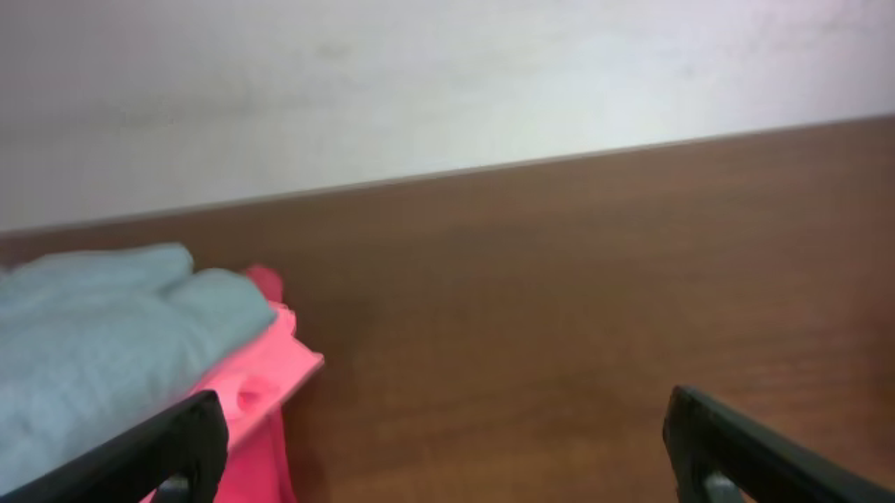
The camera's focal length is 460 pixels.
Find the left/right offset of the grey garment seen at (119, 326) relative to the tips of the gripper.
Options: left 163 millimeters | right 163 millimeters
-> left 163 millimeters
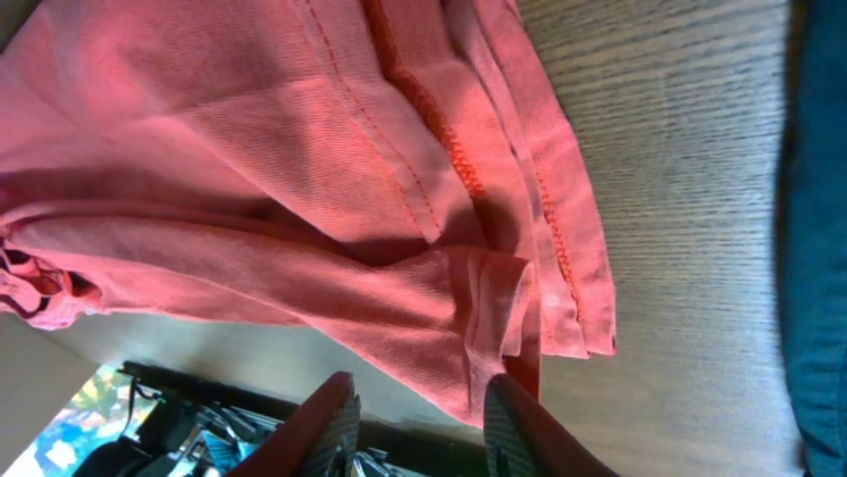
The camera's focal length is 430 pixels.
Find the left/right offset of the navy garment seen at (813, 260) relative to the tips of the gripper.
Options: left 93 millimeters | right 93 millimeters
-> right 93 millimeters
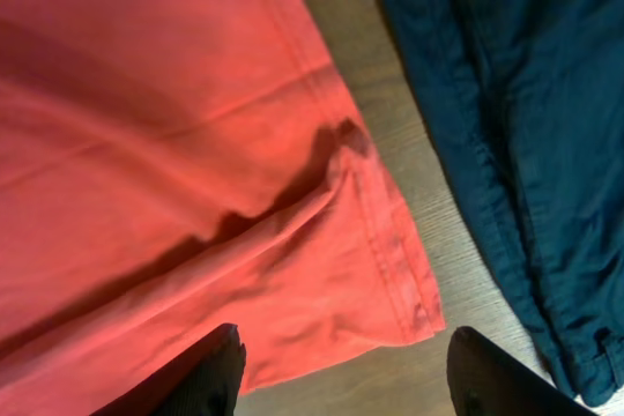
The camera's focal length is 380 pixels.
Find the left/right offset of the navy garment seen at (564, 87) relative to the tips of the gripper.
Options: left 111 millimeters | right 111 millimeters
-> right 111 millimeters
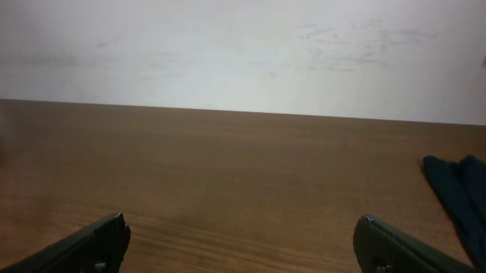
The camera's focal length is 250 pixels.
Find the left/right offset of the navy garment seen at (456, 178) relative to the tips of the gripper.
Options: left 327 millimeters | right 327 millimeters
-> right 327 millimeters
